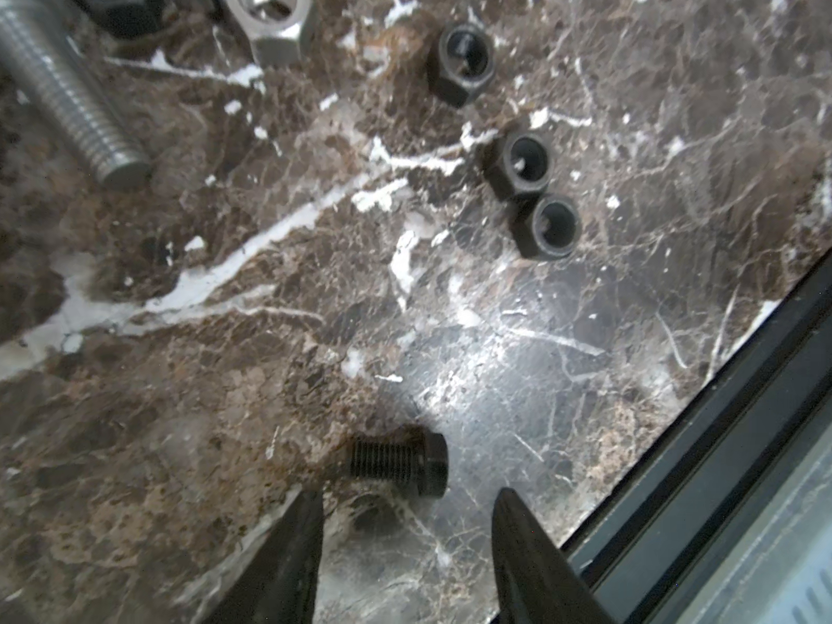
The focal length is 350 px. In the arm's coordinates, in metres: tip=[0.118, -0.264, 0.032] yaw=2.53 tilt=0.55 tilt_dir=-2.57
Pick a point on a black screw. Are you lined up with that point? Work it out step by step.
Black screw: pixel (398, 467)
Where the gripper would land: (392, 487)
Error right in the picture ≈ 0.002 m
Error up in the picture ≈ 0.006 m
Picture right, in the arm's axes = (cos(yaw), sin(yaw)) = (cos(2.53), sin(2.53)) = (-0.819, 0.574)
Picture up, in the arm's axes = (-sin(yaw), cos(yaw)) = (-0.574, -0.819)
Move = error right × picture right + error up × picture up = 0.002 × (-0.819, 0.574) + 0.006 × (-0.574, -0.819) = (-0.005, -0.004) m
Target = tip + move = (0.118, -0.264) + (-0.005, -0.004) = (0.113, -0.268) m
Distance to move = √((-0.005)² + (-0.004)²) = 0.006 m
Lined up (within 0.02 m)? 0.006 < 0.02, so yes
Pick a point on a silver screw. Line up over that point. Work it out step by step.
Silver screw: pixel (57, 91)
Where the gripper would land: (392, 487)
Error right in the picture ≈ -0.086 m
Error up in the picture ≈ 0.101 m
Picture right, in the arm's axes = (cos(yaw), sin(yaw)) = (cos(2.53), sin(2.53)) = (-0.819, 0.574)
Picture up, in the arm's axes = (-sin(yaw), cos(yaw)) = (-0.574, -0.819)
Move = error right × picture right + error up × picture up = -0.086 × (-0.819, 0.574) + 0.101 × (-0.574, -0.819) = (0.012, -0.132) m
Target = tip + move = (0.118, -0.264) + (0.012, -0.132) = (0.130, -0.396) m
Distance to move = √(0.012² + (-0.132)²) = 0.133 m
Already lined up (within 0.02 m)? 0.133 ≥ 0.02, so no
